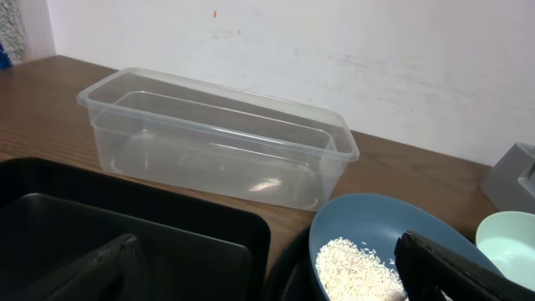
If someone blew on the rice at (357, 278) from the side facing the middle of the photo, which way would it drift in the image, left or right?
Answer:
Right
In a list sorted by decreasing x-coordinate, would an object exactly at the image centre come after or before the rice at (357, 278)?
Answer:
After
